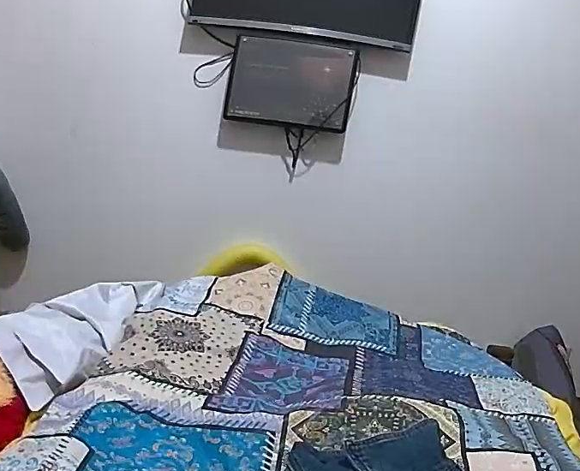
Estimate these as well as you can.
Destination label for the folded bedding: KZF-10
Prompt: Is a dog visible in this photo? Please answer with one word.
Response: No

Prompt: What's the distance from my viewpoint to the surface at <478, 113> in m? Roughly is fine.
Response: 1.8 m

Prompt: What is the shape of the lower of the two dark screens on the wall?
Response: Rectangular

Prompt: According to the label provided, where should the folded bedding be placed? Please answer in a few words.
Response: KZF-10

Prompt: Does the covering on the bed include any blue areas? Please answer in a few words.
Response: Yes, it does.

Prompt: is the bed near <518, 432> behind the surface at <327, 324> depth-wise
Response: no

Prompt: Please report the distance between the lens and the patchwork quilt near <289, 368>. Give it in m. Roughly is fine.
Response: 0.9 m

